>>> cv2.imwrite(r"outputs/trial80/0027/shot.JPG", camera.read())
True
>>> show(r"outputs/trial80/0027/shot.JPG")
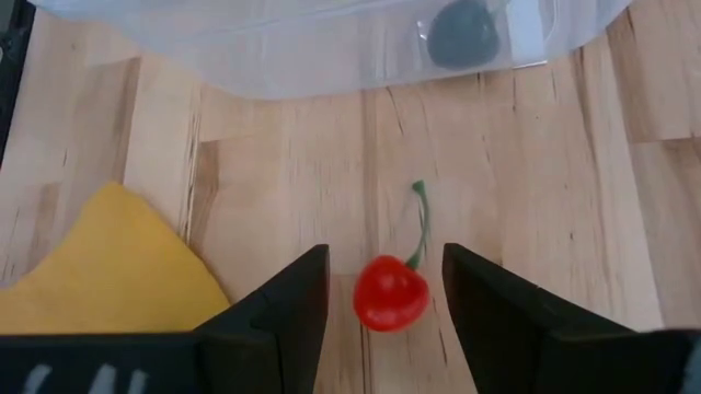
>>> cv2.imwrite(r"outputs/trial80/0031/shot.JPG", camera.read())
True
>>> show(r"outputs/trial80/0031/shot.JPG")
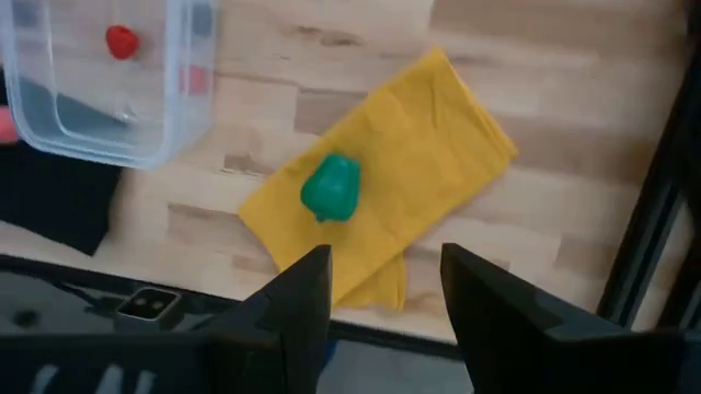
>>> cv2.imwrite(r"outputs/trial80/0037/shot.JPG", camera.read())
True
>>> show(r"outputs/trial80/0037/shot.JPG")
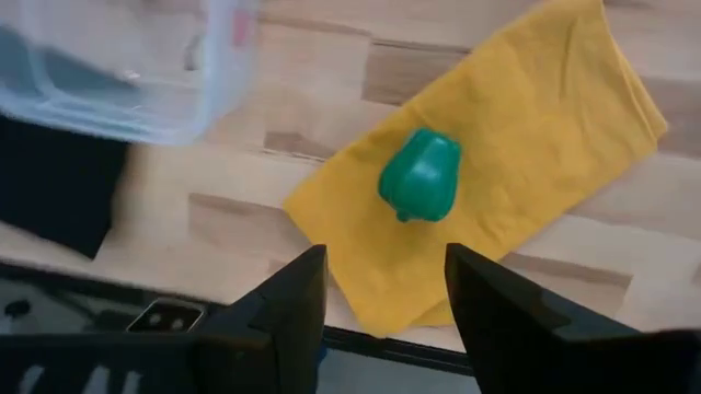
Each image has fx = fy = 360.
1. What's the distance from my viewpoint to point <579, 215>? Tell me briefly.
The z-distance from the camera to point <579, 215> is 24.8 centimetres.
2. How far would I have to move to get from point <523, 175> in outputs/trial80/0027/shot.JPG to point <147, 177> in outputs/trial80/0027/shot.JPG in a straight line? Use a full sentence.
Point <523, 175> in outputs/trial80/0027/shot.JPG and point <147, 177> in outputs/trial80/0027/shot.JPG sit about 17.3 centimetres from each other.
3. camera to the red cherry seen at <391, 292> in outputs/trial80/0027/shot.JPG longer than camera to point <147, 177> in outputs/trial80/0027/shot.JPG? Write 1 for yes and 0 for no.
0
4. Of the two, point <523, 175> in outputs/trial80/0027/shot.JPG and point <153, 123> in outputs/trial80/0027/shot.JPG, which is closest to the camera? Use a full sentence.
In the comparison between point <523, 175> in outputs/trial80/0027/shot.JPG and point <153, 123> in outputs/trial80/0027/shot.JPG, the closer to the camera is point <523, 175> in outputs/trial80/0027/shot.JPG.
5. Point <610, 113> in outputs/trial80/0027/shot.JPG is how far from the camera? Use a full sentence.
The picture puts point <610, 113> in outputs/trial80/0027/shot.JPG at a depth of 12.5 centimetres.
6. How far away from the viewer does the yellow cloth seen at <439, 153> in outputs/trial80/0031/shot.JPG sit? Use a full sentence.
From where the picture was taken, the yellow cloth seen at <439, 153> in outputs/trial80/0031/shot.JPG is about 30.0 centimetres away.
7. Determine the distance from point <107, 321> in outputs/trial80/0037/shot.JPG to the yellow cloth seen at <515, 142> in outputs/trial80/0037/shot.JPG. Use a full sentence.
The real-world distance between point <107, 321> in outputs/trial80/0037/shot.JPG and the yellow cloth seen at <515, 142> in outputs/trial80/0037/shot.JPG is approximately 34.6 centimetres.
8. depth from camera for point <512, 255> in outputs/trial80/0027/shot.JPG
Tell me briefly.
The depth of point <512, 255> in outputs/trial80/0027/shot.JPG is 12.4 centimetres.
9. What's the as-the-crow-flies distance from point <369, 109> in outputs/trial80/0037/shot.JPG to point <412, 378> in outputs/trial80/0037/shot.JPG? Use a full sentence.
The distance from point <369, 109> in outputs/trial80/0037/shot.JPG to point <412, 378> in outputs/trial80/0037/shot.JPG is 22.2 centimetres.
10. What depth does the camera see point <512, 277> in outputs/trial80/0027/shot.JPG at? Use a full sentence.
The picture puts point <512, 277> in outputs/trial80/0027/shot.JPG at a depth of 8.0 centimetres.
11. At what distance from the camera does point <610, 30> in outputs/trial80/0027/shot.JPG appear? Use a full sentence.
Judging by eye, point <610, 30> in outputs/trial80/0027/shot.JPG is 13.1 centimetres from the camera.
